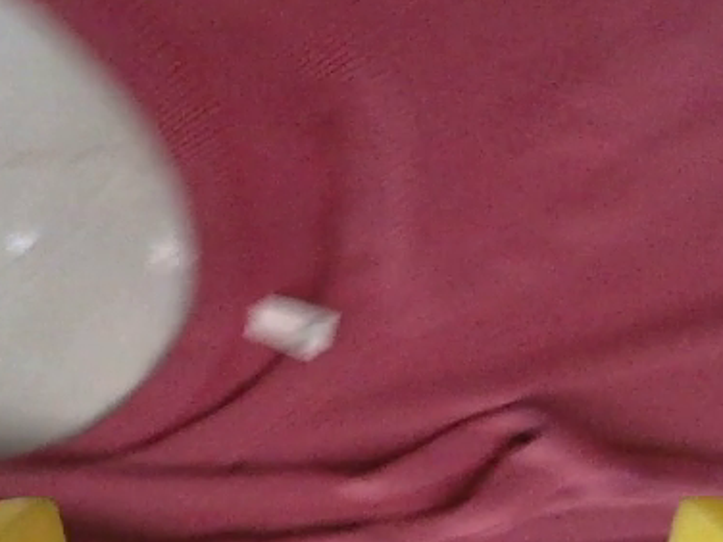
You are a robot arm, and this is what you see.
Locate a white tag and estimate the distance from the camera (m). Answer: (291, 327), 0.20 meters
